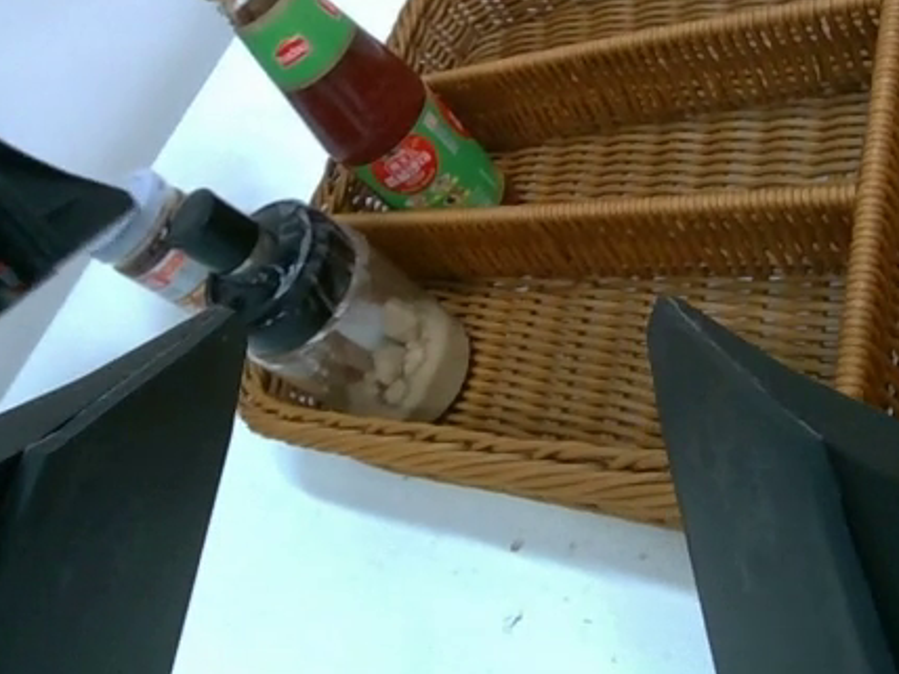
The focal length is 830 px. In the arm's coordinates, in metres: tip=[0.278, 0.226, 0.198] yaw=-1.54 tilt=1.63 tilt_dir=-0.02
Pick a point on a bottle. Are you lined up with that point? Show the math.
Bottle: pixel (368, 108)
Spot straight below the gripper: (786, 601)
Error right in the picture ≈ -0.084 m
Error up in the picture ≈ 0.183 m
Picture right, in the arm's axes = (cos(yaw), sin(yaw)) = (cos(-1.54), sin(-1.54)) = (0.031, -1.000)
Picture up, in the arm's axes = (-sin(yaw), cos(yaw)) = (1.000, 0.031)
Move = error right · picture right + error up · picture up = -0.084 · (0.031, -1.000) + 0.183 · (1.000, 0.031) = (0.180, 0.090) m
Goal = tip + move = (0.278, 0.226) + (0.180, 0.090) = (0.458, 0.316) m
Distance to move = √(0.180² + 0.090²) = 0.201 m
Lined up (within 0.02 m)? 0.201 ≥ 0.02, so no
